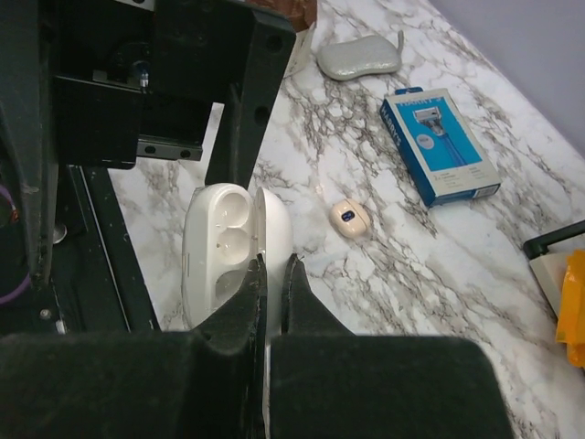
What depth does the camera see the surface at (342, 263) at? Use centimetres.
47.2 centimeters.
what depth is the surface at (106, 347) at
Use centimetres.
3.4 centimeters.
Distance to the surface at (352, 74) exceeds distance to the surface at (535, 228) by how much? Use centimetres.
8.8 centimeters.
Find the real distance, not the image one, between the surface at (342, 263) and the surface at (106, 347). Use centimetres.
44.8 centimeters.
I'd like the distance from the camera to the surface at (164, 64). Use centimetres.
16.6 centimeters.
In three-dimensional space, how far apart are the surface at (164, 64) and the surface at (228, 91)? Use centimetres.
3.2 centimeters.
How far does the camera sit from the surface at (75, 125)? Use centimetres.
17.4 centimeters.
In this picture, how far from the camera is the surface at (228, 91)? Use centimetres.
18.2 centimeters.
